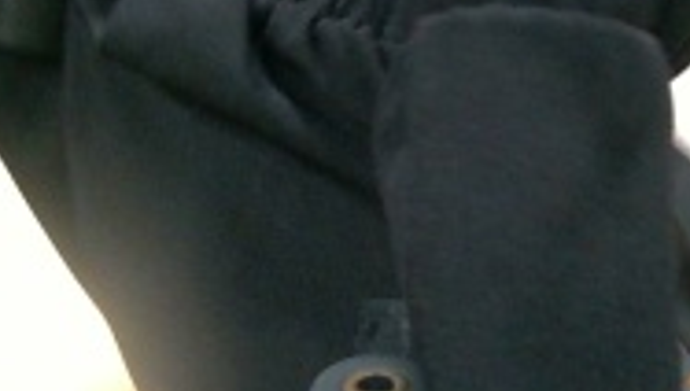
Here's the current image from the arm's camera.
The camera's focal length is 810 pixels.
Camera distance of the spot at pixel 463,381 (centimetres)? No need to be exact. 7 cm.
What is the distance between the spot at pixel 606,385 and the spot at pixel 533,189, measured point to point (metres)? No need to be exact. 0.02 m.
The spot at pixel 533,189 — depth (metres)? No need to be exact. 0.07 m.
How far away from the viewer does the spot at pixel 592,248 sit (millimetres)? 72 mm.
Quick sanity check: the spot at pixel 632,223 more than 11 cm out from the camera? No.
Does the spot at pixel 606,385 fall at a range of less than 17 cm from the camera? Yes.
